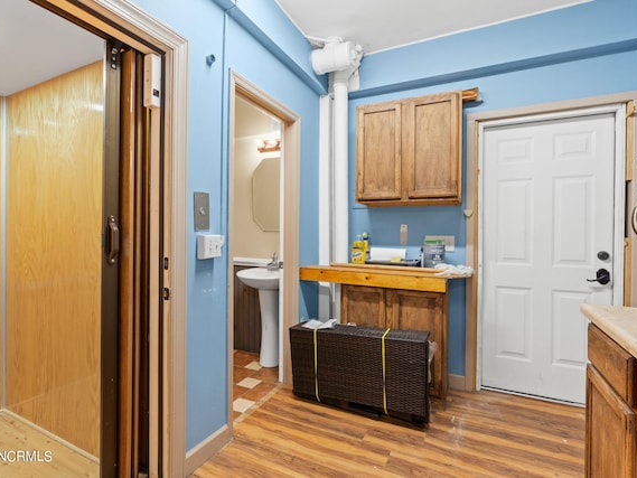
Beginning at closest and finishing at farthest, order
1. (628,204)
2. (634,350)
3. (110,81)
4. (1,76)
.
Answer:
1. (634,350)
2. (110,81)
3. (1,76)
4. (628,204)

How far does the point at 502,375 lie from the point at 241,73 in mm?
2823

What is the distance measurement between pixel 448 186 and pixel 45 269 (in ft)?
8.48

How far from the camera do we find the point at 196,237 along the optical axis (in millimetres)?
1904

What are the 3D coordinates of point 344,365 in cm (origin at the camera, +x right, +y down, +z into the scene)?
(17, 84, 248)

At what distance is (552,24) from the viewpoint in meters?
2.57

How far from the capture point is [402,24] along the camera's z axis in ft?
8.92

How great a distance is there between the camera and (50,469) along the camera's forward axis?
181cm

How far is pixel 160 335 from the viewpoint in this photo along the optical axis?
1.77 metres

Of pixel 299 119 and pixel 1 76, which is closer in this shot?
pixel 1 76

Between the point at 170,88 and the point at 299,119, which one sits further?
the point at 299,119

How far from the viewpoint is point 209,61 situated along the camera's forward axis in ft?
6.39

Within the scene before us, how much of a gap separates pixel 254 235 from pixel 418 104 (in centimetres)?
194

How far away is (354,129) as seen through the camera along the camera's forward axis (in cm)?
329

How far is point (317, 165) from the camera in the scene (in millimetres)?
3237

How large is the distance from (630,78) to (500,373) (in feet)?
7.23

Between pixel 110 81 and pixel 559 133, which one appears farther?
pixel 559 133

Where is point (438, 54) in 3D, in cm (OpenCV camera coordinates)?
(91, -141, 287)

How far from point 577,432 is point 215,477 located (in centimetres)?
214

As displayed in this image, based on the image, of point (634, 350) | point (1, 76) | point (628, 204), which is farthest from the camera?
point (628, 204)

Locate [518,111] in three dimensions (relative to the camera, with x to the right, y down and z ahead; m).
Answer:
(1.45, -0.93, 2.74)

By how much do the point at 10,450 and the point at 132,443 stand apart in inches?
28.3

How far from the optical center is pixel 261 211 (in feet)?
12.2
